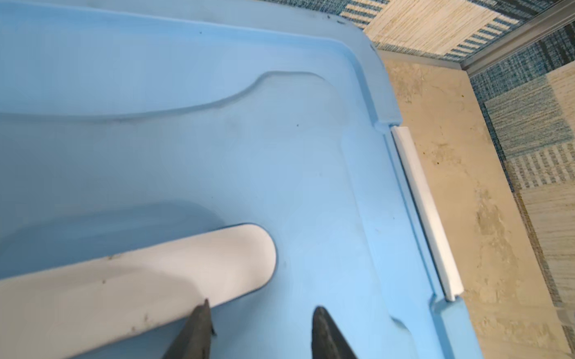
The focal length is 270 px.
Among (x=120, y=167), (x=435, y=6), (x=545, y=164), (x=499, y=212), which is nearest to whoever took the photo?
(x=120, y=167)

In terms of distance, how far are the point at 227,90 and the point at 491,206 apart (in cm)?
59.4

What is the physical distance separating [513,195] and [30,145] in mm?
816

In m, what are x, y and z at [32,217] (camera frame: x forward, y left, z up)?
(0.084, 0.085, -0.012)

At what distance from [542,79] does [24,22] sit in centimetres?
79.8

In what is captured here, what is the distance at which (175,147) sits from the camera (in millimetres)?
110

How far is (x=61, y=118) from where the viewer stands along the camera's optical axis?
9.2 centimetres

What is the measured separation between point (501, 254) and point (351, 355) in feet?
1.912

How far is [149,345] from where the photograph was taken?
0.305ft

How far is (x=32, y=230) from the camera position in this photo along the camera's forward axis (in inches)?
3.26

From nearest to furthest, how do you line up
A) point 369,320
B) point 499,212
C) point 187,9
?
point 187,9
point 369,320
point 499,212

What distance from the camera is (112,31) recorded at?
4.19 inches

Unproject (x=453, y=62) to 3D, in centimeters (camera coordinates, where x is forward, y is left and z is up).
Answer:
(65.7, -37.4, 25.2)

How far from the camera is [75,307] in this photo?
80 millimetres

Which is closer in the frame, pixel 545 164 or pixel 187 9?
pixel 187 9

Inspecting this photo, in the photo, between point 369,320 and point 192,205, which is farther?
point 369,320

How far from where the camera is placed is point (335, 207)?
14.7cm

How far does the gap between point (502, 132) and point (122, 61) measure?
0.779 metres

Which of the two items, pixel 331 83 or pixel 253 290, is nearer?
pixel 253 290

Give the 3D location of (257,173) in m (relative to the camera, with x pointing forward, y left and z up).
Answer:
(0.128, 0.015, 0.003)

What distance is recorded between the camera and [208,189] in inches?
4.50

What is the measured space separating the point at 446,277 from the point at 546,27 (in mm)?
661

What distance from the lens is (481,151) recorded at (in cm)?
58.9
